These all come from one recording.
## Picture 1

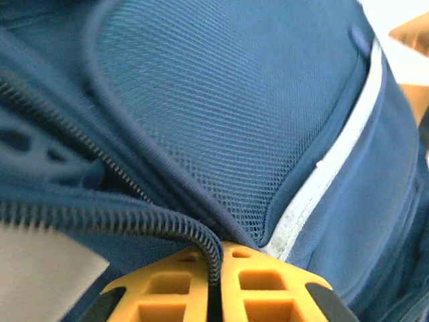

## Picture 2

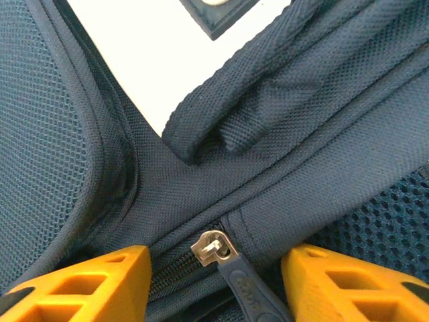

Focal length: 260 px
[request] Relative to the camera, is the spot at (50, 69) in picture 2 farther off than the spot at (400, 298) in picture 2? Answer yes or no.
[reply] Yes
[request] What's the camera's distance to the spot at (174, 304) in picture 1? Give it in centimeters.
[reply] The camera is separated from the spot at (174, 304) in picture 1 by 5.9cm.
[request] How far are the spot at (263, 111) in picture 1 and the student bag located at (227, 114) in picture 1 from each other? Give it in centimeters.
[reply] The spot at (263, 111) in picture 1 and the student bag located at (227, 114) in picture 1 sit about 2.1cm from each other.
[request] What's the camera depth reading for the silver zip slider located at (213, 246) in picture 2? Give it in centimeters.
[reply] Looking through the camera, the silver zip slider located at (213, 246) in picture 2 is about 8.2cm away.
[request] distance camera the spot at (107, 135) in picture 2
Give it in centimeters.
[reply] Looking through the camera, the spot at (107, 135) in picture 2 is about 8.2cm away.
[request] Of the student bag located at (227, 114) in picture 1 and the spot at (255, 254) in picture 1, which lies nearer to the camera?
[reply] Comparing how far the student bag located at (227, 114) in picture 1 and the spot at (255, 254) in picture 1 are from the camera, the nearer is the spot at (255, 254) in picture 1.
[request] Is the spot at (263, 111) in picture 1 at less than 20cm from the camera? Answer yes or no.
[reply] Yes
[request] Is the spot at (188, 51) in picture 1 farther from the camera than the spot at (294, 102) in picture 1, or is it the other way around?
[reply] Comparing how far the spot at (188, 51) in picture 1 and the spot at (294, 102) in picture 1 are from the camera, the farther is the spot at (294, 102) in picture 1.
